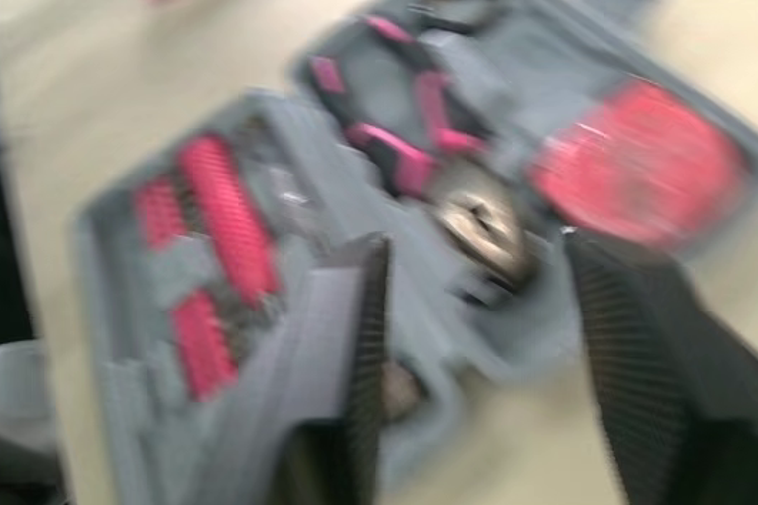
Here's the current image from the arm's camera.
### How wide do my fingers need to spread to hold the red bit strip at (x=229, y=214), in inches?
about 1 in

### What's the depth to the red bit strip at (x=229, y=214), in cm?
about 24 cm

